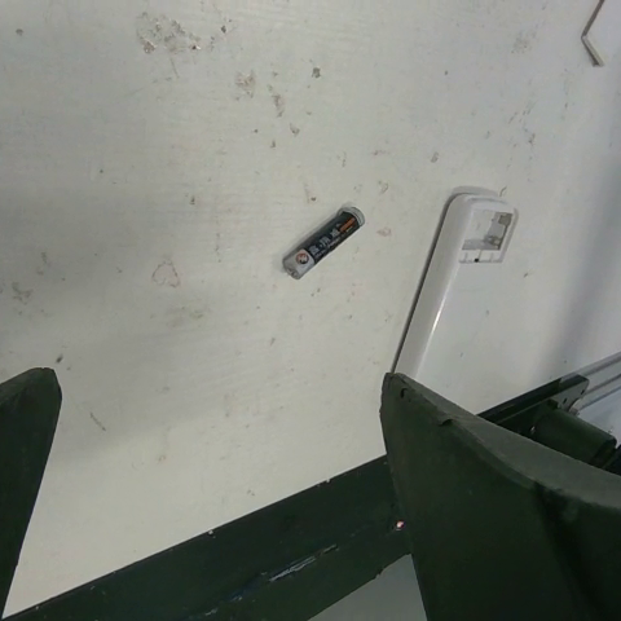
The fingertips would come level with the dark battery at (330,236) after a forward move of 4 inches.
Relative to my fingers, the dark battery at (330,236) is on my right.
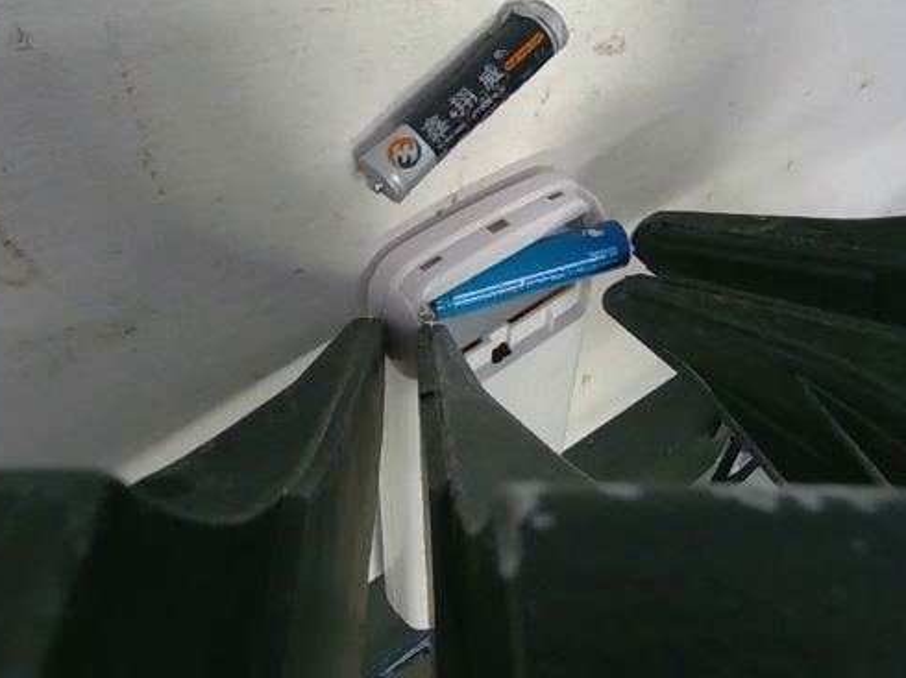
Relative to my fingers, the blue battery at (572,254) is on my right.
